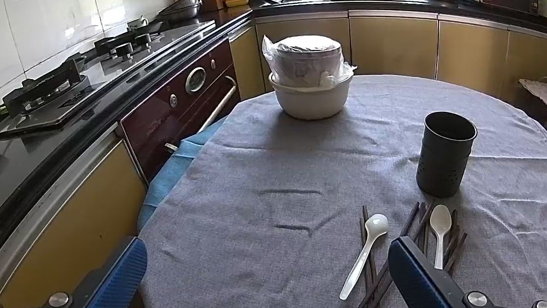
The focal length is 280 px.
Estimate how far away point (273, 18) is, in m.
1.153
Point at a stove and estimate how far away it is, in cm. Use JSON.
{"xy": [49, 99], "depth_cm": 49.7}
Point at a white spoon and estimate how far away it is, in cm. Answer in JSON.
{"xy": [377, 224], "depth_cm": 33.8}
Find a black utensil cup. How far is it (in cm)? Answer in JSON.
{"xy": [444, 166], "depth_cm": 32.9}
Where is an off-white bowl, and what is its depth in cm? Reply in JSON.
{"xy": [303, 104], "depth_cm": 55.8}
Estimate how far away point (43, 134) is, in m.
0.361
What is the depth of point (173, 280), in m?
0.318
